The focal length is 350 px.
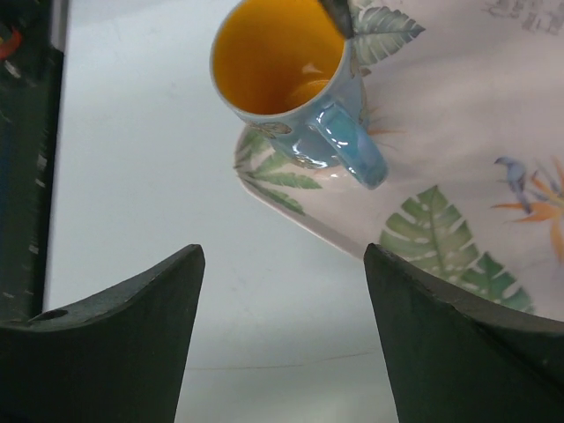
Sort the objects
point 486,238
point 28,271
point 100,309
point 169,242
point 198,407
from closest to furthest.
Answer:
point 100,309 < point 486,238 < point 198,407 < point 169,242 < point 28,271

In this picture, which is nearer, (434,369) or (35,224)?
(434,369)

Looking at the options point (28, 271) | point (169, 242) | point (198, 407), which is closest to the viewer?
point (198, 407)

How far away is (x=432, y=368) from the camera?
0.276ft

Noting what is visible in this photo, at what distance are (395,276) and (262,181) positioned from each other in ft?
0.703

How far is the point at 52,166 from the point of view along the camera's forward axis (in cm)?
39.8

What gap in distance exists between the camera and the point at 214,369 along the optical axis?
0.985ft

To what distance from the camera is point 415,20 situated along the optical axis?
0.290m

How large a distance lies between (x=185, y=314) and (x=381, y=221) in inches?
7.47

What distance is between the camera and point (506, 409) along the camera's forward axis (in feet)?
0.201

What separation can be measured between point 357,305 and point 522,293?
0.115 m

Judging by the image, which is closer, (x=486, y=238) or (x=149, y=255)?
(x=486, y=238)

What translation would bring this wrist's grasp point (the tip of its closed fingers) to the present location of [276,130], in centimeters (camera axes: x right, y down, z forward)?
(-0.4, -6.6, 5.6)

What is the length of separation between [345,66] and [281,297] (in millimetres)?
189

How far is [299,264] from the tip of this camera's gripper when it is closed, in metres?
0.146

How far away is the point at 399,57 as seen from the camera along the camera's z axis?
0.289m

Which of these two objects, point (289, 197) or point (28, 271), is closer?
point (289, 197)

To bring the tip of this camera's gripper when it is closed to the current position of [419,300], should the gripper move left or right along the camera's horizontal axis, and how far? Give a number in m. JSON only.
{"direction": "right", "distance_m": 0.037}

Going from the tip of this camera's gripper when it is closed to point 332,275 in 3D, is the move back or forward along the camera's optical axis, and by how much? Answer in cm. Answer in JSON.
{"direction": "forward", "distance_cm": 13.3}

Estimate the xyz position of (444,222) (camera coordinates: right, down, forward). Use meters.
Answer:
(0.120, 0.007, 0.260)

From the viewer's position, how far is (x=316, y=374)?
0.274 meters

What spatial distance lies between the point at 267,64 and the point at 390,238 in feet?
0.520

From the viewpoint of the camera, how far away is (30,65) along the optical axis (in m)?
0.422

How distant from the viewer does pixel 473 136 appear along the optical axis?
10.32 inches

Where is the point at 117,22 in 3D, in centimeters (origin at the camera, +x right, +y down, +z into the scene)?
(-19.8, -22.5, 40.2)

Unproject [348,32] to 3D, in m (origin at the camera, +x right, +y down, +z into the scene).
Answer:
(0.029, -0.084, 0.158)
